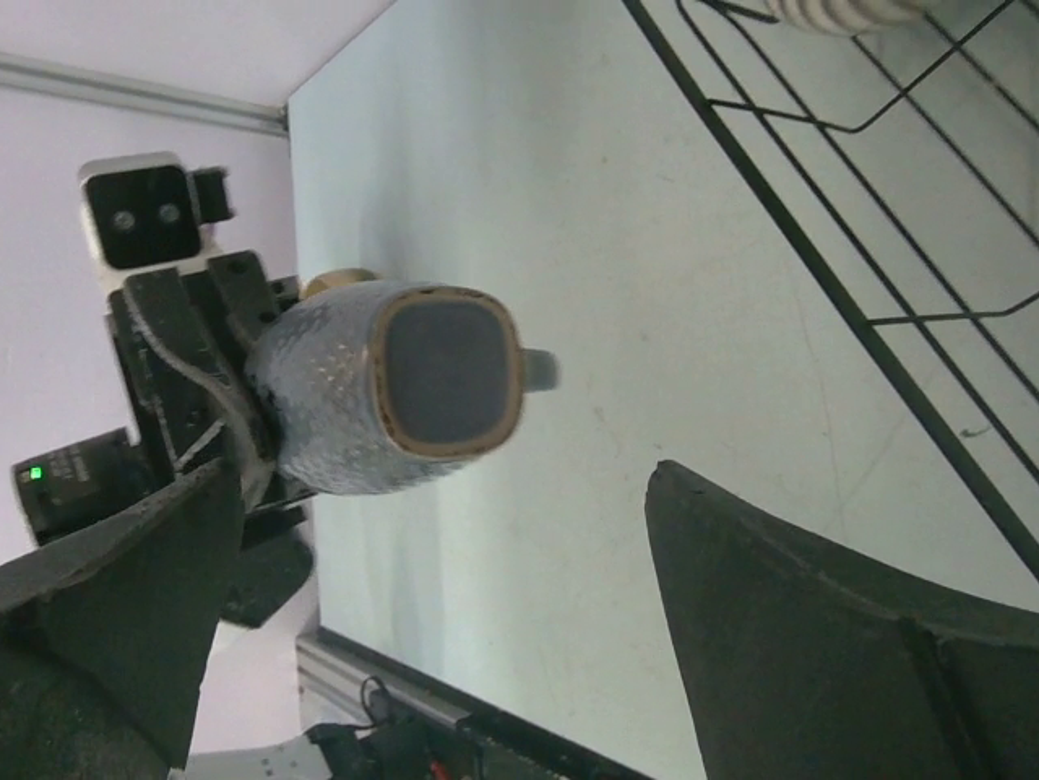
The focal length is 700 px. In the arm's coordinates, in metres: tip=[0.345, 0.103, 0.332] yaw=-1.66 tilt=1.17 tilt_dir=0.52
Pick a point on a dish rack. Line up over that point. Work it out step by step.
Dish rack: at (953, 182)
Where the gripper would land: (967, 411)
Error right in the image: about -0.007 m
Error up in the image: about 0.113 m
Image right, in the arm's axes = (cos(yaw), sin(yaw)) = (cos(-1.66), sin(-1.66)) = (-0.089, -0.996)
Image up, in the arm's axes = (-sin(yaw), cos(yaw)) = (0.996, -0.089)
Move = error right * image right + error up * image up = -0.007 * (-0.089, -0.996) + 0.113 * (0.996, -0.089) = (0.113, -0.003) m
Goal = tip + move = (0.345, 0.103) + (0.113, -0.003) = (0.458, 0.100) m
Length of the move = sqrt(0.113^2 + (-0.003)^2) = 0.113 m
Lined up already (within 0.02 m)? 0.113 >= 0.02, so no
